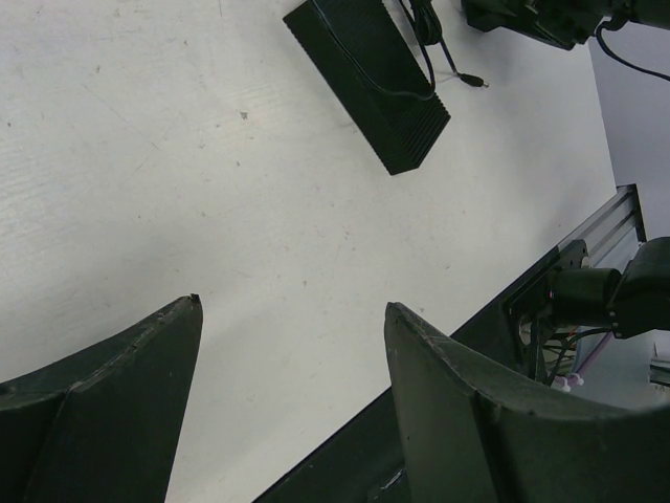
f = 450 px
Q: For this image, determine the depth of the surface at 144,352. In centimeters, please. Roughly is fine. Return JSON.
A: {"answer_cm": 10}
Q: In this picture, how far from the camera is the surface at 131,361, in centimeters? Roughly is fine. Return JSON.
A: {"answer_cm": 9}
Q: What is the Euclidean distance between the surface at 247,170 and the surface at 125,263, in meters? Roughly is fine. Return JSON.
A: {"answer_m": 0.09}
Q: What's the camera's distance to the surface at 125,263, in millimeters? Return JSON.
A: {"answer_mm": 229}
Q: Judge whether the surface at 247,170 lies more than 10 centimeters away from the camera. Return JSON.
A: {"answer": true}
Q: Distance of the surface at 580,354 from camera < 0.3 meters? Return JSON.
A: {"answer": false}
